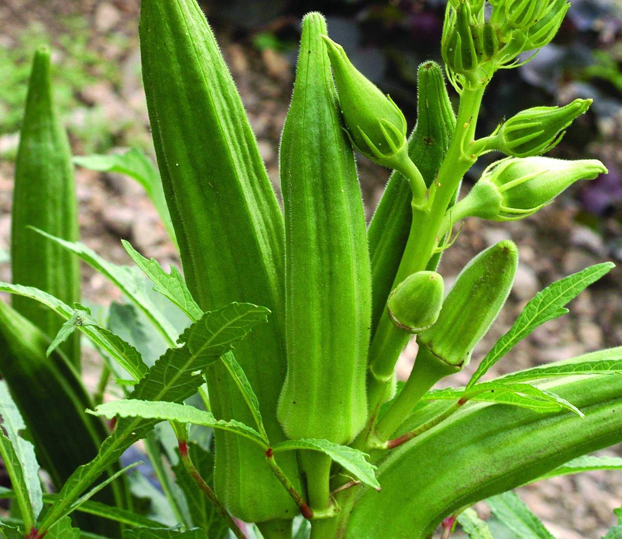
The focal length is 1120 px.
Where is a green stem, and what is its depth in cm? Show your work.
Pixel: (424, 238)
Endpoints: (357, 439), (481, 86)
Apparent size = sqrt((481 - 357)^2 + (439 - 86)^2) = 374 px
Actual size: about 11.4 cm
Depth = focal length * actual size / apparent size = 1120 * 11.4 / 374 = 34.1 cm
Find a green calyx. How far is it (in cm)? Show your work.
Pixel: (372, 118)
Endpoints: (323, 35), (421, 197)
Apparent size = sqrt((421 - 323)^2 + (197 - 35)^2) = 189 px
Actual size: about 5.7 cm
Depth = focal length * actual size / apparent size = 1120 * 5.7 / 189 = 33.8 cm
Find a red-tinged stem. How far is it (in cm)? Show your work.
Pixel: (425, 426)
Endpoints: (387, 448), (466, 401)
Apparent size = sqrt((466 - 387)^2 + (448 - 401)^2) = 92 px
Actual size: about 3.0 cm
Depth = focal length * actual size / apparent size = 1120 * 3.0 / 92 = 36.5 cm
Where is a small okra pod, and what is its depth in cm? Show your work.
Pixel: (472, 305)
Endpoints: (438, 359), (512, 241)
Apparent size = sqrt((512 - 438)^2 + (359 - 241)^2) = 139 px
Actual size: about 4.2 cm
Depth = focal length * actual size / apparent size = 1120 * 4.2 / 139 = 33.8 cm
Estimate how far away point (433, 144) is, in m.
0.359
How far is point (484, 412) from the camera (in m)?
0.364
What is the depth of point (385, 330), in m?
0.354
